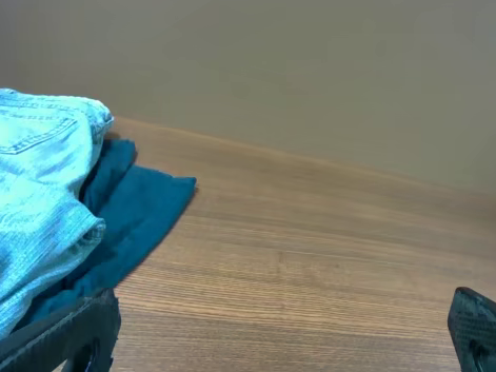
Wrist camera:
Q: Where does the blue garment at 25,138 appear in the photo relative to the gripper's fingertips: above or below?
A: The blue garment at 25,138 appears above the gripper's fingertips in the photo.
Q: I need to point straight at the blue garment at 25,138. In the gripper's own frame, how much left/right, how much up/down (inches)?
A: Move the gripper 10.2 in to the left and 1.4 in down.
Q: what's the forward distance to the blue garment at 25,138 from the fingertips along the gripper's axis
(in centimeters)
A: Roughly 25.0 cm.
